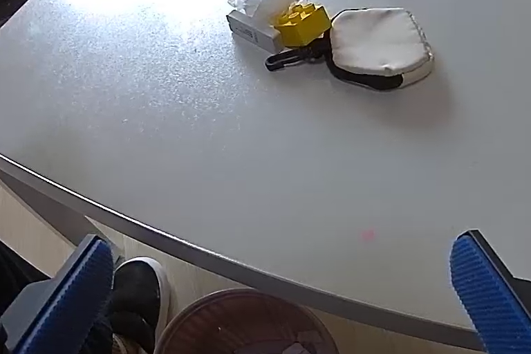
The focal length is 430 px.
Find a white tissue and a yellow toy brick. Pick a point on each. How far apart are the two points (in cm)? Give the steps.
White tissue: pixel (262, 3), depth ≈ 33.8 cm
Yellow toy brick: pixel (300, 24), depth ≈ 31.6 cm
Difference in the image plane ≈ 3.8 cm
Depth difference = 33.8 − 31.6 = 2.2 cm
Straight-line distance = √(difference in the image plane² + depth difference²) = √(3.8² + 2.2²) = 4.4 cm
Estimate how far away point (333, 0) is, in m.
0.378
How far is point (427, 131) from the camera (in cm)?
27.4
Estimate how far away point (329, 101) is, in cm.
30.2
